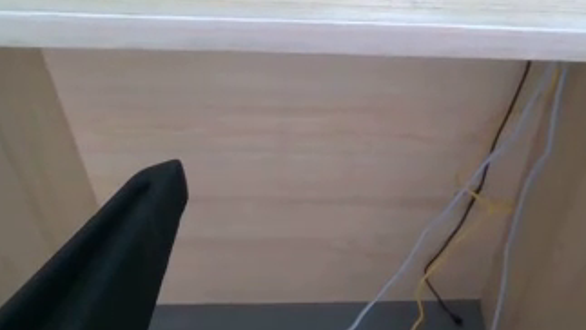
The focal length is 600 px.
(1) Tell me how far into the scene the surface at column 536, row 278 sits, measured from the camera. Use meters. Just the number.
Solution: 0.89
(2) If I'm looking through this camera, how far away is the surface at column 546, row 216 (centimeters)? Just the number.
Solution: 85
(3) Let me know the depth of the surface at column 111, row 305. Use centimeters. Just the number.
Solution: 10
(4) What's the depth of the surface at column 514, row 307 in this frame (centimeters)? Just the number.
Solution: 99
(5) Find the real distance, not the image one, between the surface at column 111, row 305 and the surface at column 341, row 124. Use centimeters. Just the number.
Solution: 83
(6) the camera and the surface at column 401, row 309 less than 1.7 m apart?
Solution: yep
